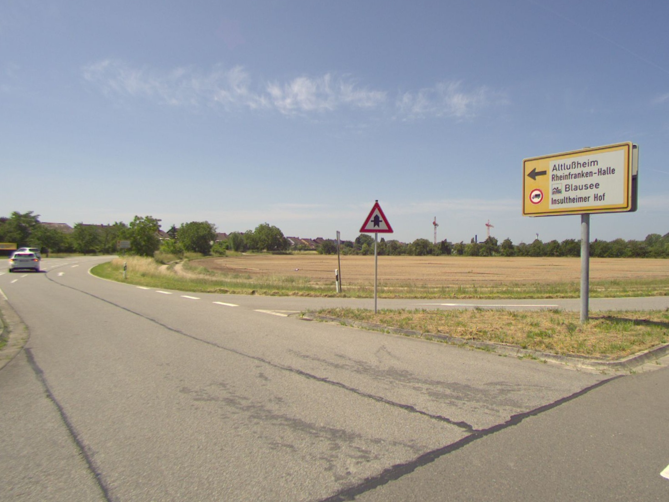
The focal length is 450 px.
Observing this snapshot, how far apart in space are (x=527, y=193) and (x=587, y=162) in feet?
4.53

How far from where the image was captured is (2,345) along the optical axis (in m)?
7.59

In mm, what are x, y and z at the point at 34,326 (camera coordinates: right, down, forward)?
(-6364, 1549, 9817)

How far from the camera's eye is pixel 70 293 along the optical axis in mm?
17953

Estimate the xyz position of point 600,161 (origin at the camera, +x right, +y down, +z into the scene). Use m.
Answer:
(5.26, -1.69, 8.73)

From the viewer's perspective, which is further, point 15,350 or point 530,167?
point 530,167

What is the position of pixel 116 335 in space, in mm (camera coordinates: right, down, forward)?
(-4148, 1545, 8728)

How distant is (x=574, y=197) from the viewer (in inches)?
360

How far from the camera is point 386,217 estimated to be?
10.9 m

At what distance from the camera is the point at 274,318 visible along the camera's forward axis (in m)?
11.2

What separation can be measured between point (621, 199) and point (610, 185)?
349 mm

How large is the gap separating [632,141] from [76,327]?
1171 centimetres

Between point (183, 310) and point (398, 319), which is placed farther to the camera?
point (183, 310)

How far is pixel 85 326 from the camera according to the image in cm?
972

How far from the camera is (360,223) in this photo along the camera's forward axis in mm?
10861

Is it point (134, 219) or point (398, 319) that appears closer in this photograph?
point (398, 319)

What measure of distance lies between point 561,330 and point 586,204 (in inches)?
103

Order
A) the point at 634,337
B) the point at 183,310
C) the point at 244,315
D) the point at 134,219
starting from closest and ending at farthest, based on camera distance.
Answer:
1. the point at 634,337
2. the point at 244,315
3. the point at 183,310
4. the point at 134,219

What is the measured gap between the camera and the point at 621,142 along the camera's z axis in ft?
27.9

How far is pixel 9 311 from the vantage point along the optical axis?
483 inches

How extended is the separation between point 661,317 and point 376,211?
6811 millimetres

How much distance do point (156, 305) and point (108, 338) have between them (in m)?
5.88

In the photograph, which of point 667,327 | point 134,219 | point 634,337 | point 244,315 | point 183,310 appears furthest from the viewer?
point 134,219
